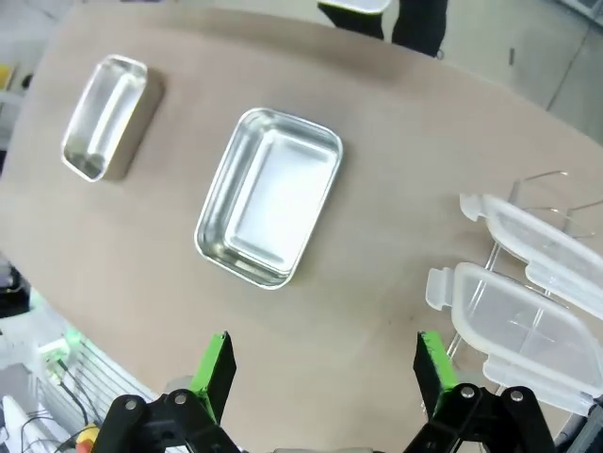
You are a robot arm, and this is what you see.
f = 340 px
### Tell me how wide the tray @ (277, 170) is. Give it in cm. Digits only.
12.8

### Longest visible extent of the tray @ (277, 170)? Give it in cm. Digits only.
19.4

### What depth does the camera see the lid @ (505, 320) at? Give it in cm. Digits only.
34.8

